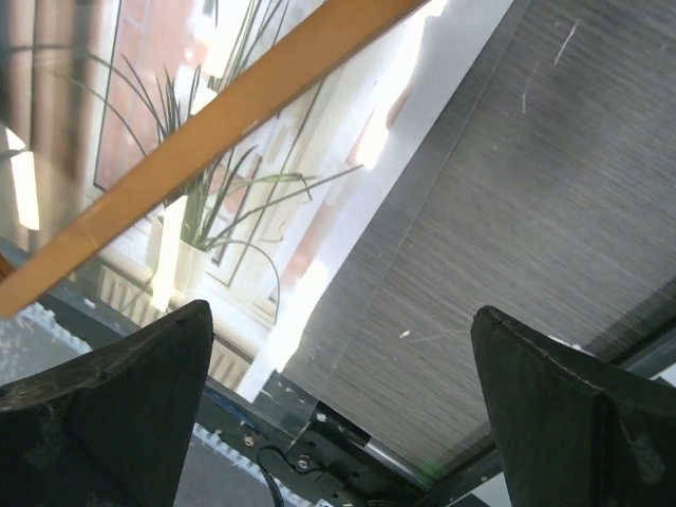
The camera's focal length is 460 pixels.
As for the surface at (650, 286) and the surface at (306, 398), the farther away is the surface at (306, 398).
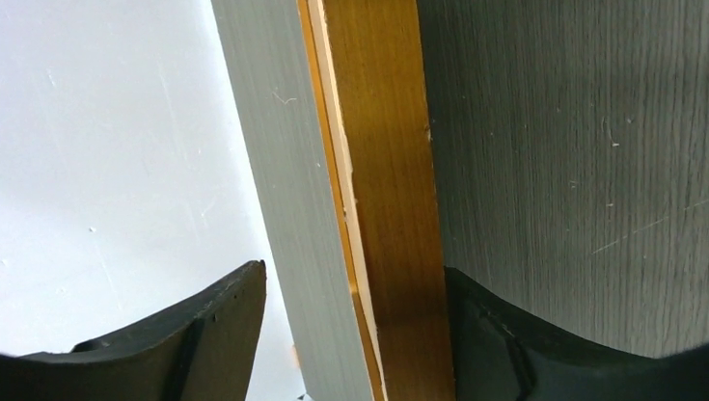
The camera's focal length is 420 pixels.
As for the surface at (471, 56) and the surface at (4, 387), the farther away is the surface at (471, 56).
